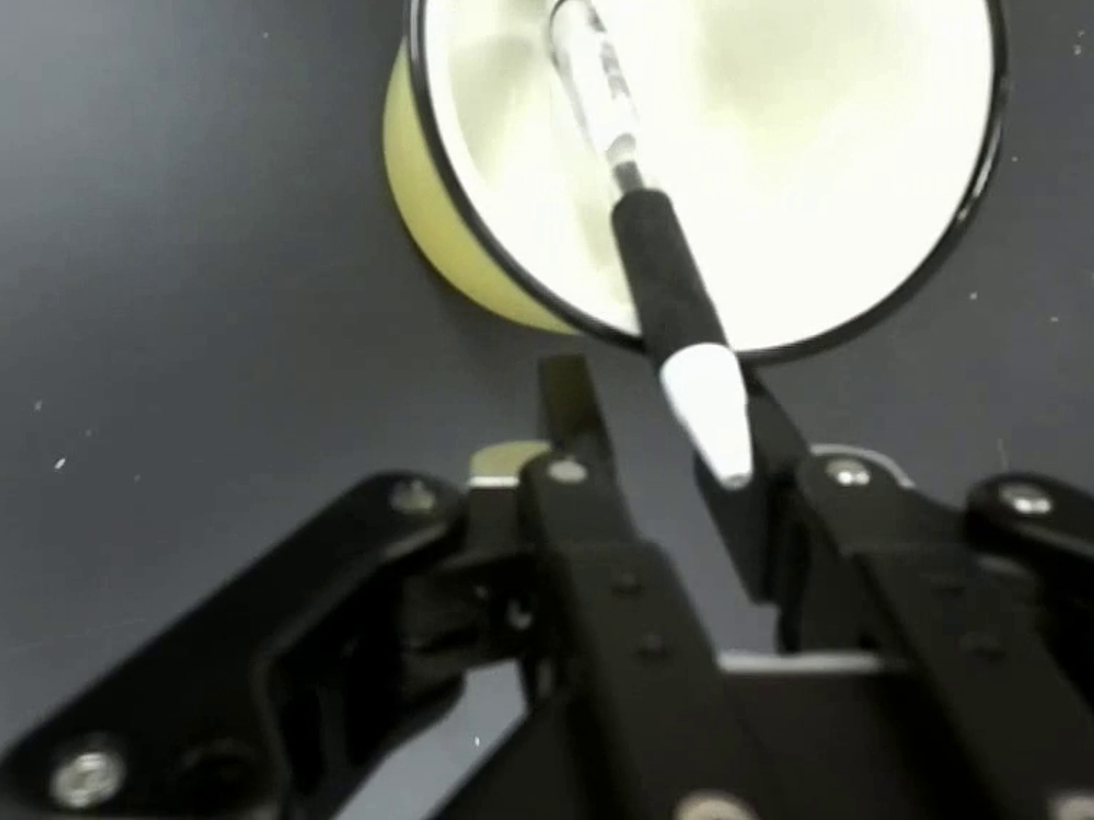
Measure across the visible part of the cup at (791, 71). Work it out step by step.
Actual span ≈ 9.5 cm
Opposite edges: (406, 13), (1003, 103)
Span in the image = √((1003 - 406)² + (103 - 13)²) = 604 px
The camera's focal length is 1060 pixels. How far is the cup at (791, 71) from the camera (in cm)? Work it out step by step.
Depth = focal length × actual span / span in the image = 1060 × 9.5 / 604 = 16.7 cm
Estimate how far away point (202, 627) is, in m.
0.098
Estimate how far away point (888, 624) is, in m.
0.095
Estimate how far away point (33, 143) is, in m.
0.224
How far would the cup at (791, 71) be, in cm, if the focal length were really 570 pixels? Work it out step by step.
Depth = focal length × actual span / span in the image = 570 × 9.5 / 604 = 9.0 cm
